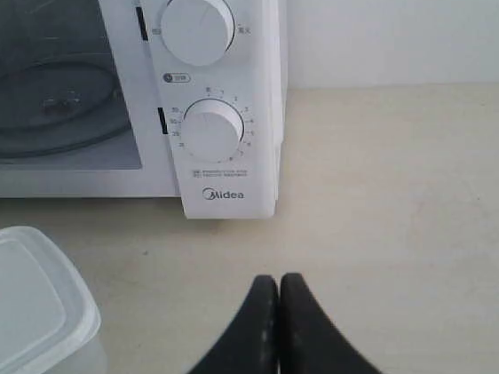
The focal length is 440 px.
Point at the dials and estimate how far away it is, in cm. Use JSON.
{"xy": [211, 129], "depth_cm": 32.7}
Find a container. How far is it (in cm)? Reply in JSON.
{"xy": [37, 313], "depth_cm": 26.4}
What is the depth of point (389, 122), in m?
0.58
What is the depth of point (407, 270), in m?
0.36
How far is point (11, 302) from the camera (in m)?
0.27
